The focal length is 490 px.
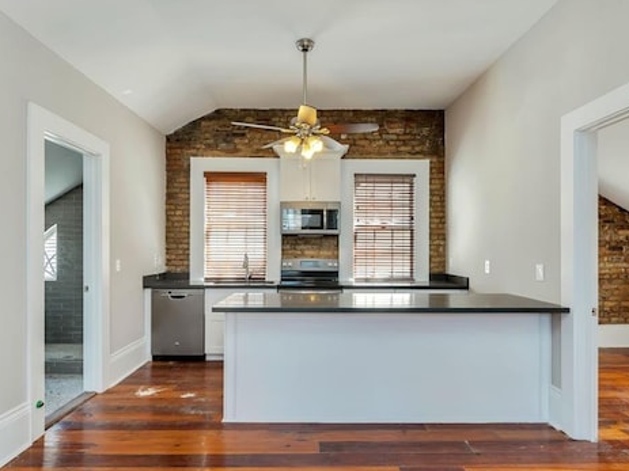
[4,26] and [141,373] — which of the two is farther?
[141,373]

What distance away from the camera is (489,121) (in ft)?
14.8

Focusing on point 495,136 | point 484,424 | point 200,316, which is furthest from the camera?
point 200,316

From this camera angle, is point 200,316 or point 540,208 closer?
point 540,208

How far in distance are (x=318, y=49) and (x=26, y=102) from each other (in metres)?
2.24

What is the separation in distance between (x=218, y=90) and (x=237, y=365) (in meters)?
3.08

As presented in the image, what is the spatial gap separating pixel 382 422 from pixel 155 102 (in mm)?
3657

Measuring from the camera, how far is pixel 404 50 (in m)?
4.17

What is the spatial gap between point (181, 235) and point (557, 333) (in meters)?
4.29

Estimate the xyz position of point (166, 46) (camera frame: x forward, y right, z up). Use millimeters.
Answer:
(3966, -1184, 1507)

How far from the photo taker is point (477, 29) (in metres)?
3.73

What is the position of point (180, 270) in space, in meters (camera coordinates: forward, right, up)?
(6.04, -1.65, -0.44)

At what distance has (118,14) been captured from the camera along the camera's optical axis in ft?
10.8

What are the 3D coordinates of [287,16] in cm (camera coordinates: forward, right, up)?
(354, -19, 155)

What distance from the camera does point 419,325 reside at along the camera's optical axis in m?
3.48

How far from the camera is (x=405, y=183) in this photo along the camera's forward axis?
6098 millimetres

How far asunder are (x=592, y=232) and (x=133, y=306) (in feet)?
13.5

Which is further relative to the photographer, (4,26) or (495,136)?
(495,136)

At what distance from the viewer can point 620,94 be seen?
8.75 feet

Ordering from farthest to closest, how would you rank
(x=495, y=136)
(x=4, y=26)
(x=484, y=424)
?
(x=495, y=136)
(x=484, y=424)
(x=4, y=26)

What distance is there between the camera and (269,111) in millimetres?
5997

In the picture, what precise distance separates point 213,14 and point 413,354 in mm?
2791

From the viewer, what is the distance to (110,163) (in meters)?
4.37
